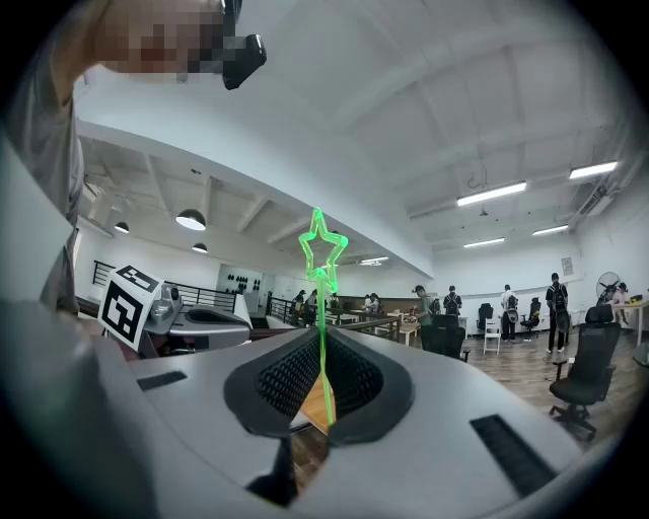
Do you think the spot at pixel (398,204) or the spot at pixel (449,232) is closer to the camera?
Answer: The spot at pixel (398,204).
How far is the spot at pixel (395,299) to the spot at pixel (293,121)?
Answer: 21.3 ft.
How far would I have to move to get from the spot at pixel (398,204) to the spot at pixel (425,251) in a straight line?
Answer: 6.9 ft.
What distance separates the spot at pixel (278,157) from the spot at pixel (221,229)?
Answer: 20.1 ft.
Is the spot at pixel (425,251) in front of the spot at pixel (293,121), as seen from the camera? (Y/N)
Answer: N.
